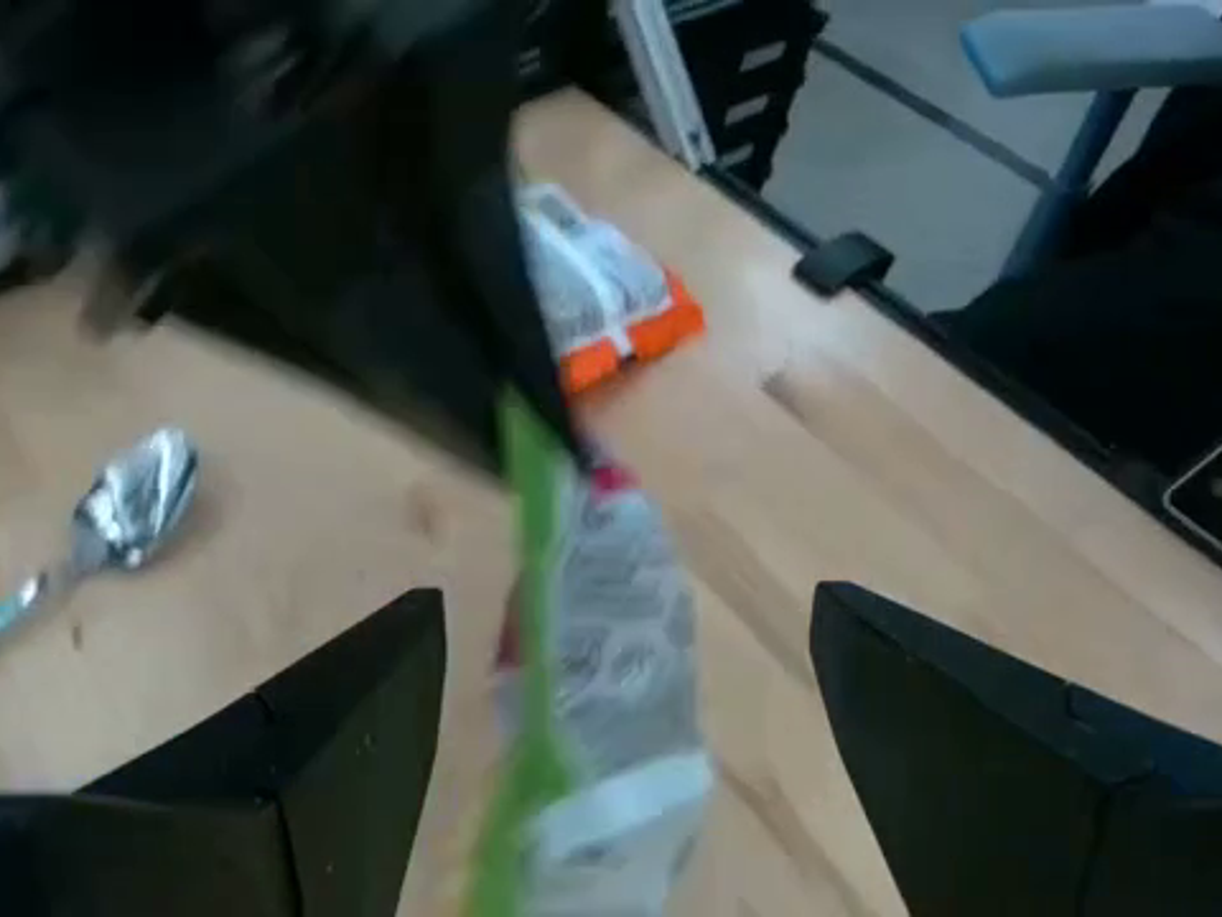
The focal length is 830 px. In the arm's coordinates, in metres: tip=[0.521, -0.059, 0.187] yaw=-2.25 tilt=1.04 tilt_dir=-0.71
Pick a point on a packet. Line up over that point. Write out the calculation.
Packet: at (594, 816)
Where the gripper would land: (600, 715)
Offset right in the image: about -0.001 m
Offset up in the image: about -0.013 m
Image right, in the arm's axes = (cos(yaw), sin(yaw)) = (cos(-2.25), sin(-2.25)) = (-0.628, -0.778)
Image up, in the arm's axes = (-sin(yaw), cos(yaw)) = (0.778, -0.628)
Move = offset right * image right + offset up * image up = -0.001 * (-0.628, -0.778) + (-0.013) * (0.778, -0.628) = (-0.009, 0.009) m
New position = tip + move = (0.521, -0.059) + (-0.009, 0.009) = (0.512, -0.050) m
Distance to move = sqrt((-0.009)^2 + 0.009^2) = 0.013 m
Lined up to begin with (within 0.02 m)? 0.013 < 0.02, so yes
